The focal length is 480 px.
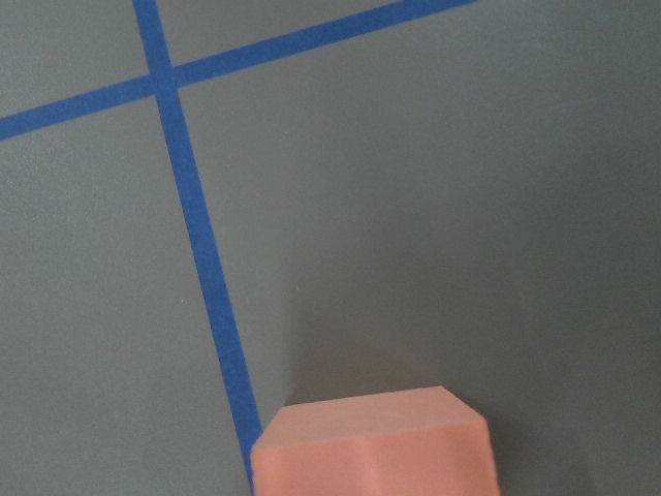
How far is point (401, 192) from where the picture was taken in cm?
19.7

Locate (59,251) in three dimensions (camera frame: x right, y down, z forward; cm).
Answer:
(-11.4, 0.1, 20.2)

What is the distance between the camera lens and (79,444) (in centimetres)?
19.1

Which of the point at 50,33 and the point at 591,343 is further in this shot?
the point at 50,33

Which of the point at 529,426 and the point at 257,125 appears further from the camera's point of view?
the point at 257,125

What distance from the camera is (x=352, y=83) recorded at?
20.4cm

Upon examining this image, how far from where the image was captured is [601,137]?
0.20 m

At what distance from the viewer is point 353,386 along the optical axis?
0.619 ft

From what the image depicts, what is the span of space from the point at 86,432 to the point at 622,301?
219mm

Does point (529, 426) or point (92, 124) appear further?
point (92, 124)

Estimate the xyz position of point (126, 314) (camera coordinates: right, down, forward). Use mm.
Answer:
(-84, 26, 197)

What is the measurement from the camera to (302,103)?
204mm

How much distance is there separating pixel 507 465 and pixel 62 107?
0.24m

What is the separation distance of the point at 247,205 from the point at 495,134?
0.351 feet

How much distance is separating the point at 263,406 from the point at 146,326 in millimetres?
58

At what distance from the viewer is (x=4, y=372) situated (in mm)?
196

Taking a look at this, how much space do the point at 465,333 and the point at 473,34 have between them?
0.414 feet

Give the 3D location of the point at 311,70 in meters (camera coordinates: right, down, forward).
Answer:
(-0.008, -0.077, 0.206)

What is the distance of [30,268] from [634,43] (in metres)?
0.27

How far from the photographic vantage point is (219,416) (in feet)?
0.62

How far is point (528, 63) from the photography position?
202 mm
